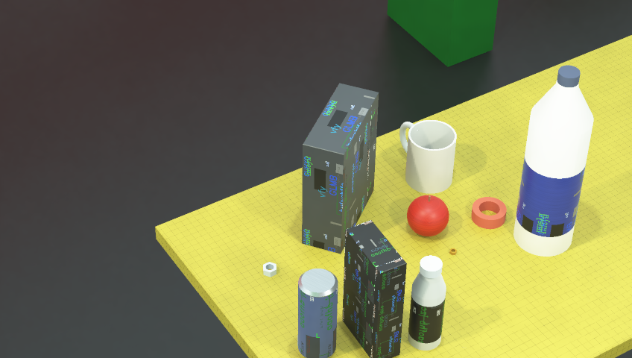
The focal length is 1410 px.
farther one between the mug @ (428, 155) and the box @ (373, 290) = The mug.
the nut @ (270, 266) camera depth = 7 feet.
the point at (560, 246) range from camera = 7 feet.
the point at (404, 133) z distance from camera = 7 feet.
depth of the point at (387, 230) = 7 feet.
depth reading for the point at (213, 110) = 11 feet.
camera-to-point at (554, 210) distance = 7 feet.
